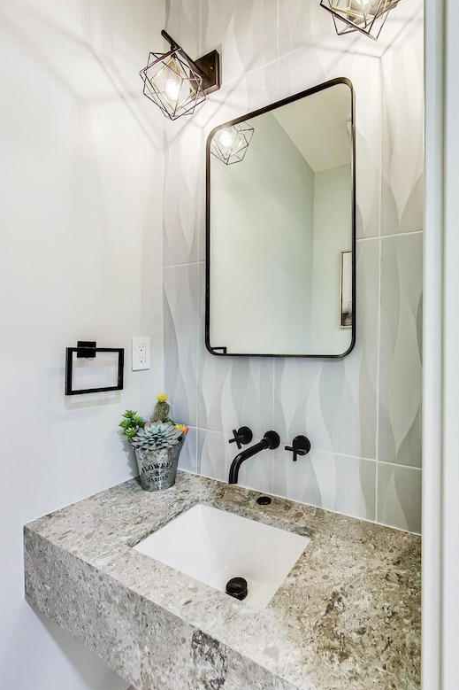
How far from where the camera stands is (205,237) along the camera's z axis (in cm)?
127

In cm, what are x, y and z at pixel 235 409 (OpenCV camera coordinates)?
(2, 23, 118)

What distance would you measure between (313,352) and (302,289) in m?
0.20

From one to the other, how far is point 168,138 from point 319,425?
1.27m

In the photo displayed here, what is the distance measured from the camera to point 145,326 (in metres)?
1.31

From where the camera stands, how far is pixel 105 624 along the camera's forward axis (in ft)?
2.35

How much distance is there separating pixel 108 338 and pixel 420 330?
0.97 metres

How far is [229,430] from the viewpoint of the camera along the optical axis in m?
1.20

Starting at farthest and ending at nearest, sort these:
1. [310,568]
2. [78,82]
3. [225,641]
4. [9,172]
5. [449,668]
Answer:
[78,82]
[9,172]
[310,568]
[225,641]
[449,668]

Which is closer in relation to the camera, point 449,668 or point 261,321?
point 449,668

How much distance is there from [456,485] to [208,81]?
58.1 inches

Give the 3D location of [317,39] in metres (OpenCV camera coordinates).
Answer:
(0.26, -0.91, 1.06)

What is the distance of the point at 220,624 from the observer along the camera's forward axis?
580 millimetres

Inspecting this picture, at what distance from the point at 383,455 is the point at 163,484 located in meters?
0.71

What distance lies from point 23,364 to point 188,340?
0.57 metres

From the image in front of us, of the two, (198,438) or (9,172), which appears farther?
(198,438)

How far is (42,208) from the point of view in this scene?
0.99 metres

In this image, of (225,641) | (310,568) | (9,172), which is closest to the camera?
(225,641)

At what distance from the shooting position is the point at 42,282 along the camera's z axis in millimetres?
989

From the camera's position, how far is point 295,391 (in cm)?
106

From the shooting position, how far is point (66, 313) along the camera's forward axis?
3.44 feet

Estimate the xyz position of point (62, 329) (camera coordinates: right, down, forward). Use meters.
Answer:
(-0.52, -0.04, 1.04)
